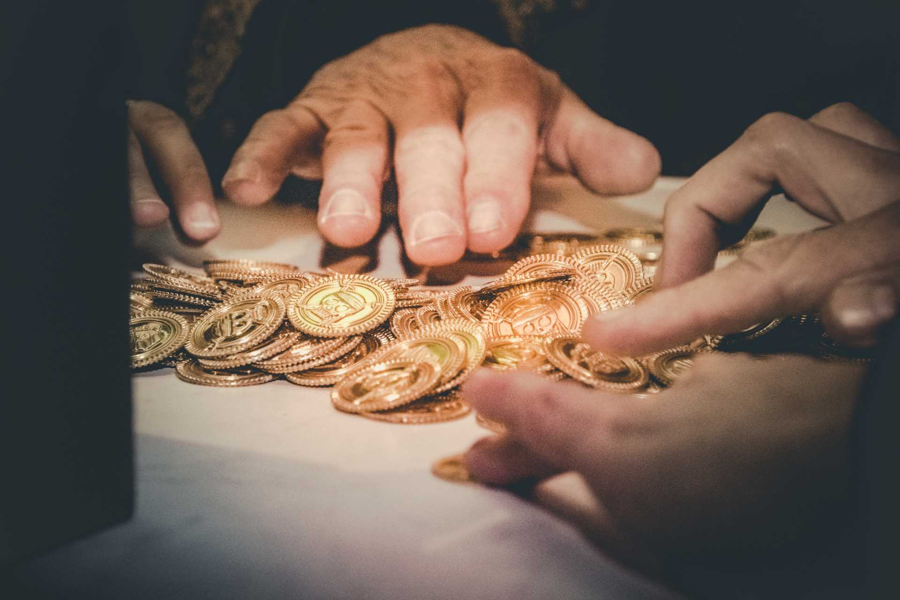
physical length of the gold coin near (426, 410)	3.3 centimeters
